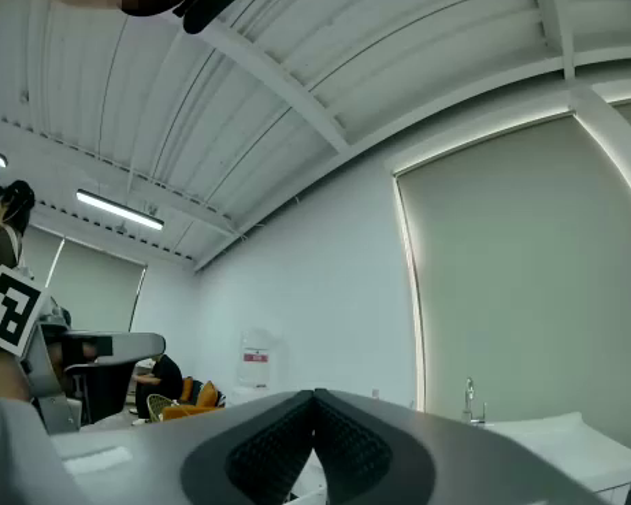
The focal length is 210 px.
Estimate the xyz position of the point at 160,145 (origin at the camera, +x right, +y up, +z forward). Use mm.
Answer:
(-1499, 1105, 1697)

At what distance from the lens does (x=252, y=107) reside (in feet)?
4.918

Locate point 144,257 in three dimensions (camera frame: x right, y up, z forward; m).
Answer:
(-3.284, 0.005, 3.332)

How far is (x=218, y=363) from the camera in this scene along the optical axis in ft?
7.124

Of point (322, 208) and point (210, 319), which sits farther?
point (210, 319)

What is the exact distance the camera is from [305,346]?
1364 mm

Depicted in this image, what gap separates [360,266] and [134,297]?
4058 mm

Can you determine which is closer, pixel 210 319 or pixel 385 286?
pixel 385 286

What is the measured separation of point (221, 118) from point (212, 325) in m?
2.522

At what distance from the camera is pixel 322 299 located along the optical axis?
1.449 m

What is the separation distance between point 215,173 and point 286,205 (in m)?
0.856

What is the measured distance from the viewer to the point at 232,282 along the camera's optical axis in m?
2.658

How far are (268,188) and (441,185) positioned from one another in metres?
1.708

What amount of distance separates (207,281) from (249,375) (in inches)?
103.18

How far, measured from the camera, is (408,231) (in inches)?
54.13

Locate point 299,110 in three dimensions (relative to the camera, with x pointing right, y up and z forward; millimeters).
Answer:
(-116, 1040, 1392)

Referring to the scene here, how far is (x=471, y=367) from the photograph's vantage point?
78.6 centimetres

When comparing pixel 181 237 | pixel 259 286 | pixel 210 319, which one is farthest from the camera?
pixel 181 237

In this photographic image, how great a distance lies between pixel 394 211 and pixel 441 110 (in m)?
0.980

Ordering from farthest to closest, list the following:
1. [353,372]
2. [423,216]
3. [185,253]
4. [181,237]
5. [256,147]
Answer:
[185,253] → [181,237] → [256,147] → [423,216] → [353,372]

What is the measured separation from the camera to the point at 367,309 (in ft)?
3.846

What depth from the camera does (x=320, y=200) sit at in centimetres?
195.4

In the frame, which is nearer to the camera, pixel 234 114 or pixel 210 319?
pixel 234 114
